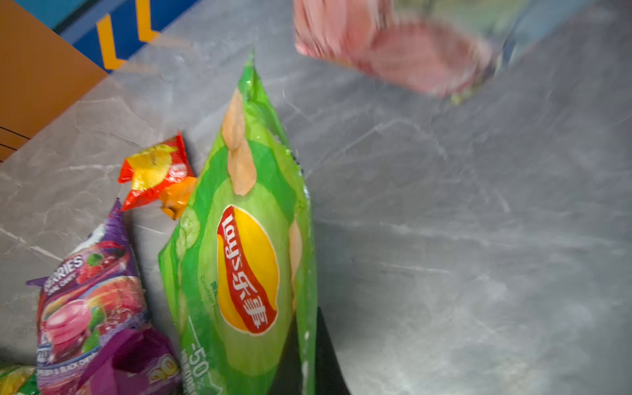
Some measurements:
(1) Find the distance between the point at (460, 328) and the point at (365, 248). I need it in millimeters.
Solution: ~85 millimeters
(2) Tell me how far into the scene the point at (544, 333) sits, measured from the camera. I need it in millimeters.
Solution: ~150 millimeters
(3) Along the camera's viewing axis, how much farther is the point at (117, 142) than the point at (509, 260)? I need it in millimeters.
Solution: ~177 millimeters
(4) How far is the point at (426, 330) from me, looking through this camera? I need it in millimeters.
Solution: ~168 millimeters
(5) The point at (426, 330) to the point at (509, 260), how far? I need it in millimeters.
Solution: ~80 millimeters
